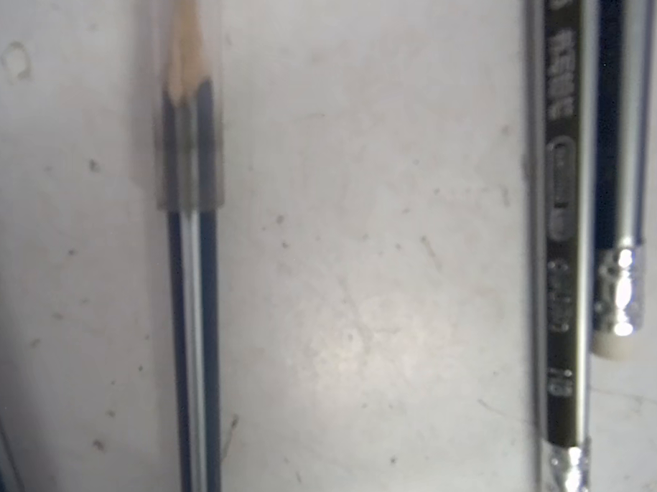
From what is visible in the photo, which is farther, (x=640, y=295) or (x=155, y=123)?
(x=640, y=295)

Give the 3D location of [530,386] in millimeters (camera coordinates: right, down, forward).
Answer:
(37, 26, 102)

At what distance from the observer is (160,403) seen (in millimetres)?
79

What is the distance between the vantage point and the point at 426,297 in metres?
0.09

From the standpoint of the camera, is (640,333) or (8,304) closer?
(8,304)

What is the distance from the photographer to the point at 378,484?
9.7cm

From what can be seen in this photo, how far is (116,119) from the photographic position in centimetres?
6.8

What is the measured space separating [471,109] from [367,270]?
0.03 meters

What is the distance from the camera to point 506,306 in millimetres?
96

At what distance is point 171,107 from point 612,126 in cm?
6.5

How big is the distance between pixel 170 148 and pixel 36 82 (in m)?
0.02

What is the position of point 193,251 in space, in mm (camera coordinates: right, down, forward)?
(-21, 1, 73)

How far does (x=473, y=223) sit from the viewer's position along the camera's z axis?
0.09m

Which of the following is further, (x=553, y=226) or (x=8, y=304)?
(x=553, y=226)

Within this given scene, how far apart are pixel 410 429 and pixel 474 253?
0.03m

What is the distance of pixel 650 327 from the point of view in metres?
0.11

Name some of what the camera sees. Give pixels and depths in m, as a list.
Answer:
- pencil (192, 341): 0.076 m

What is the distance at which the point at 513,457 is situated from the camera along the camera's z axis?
10.5cm
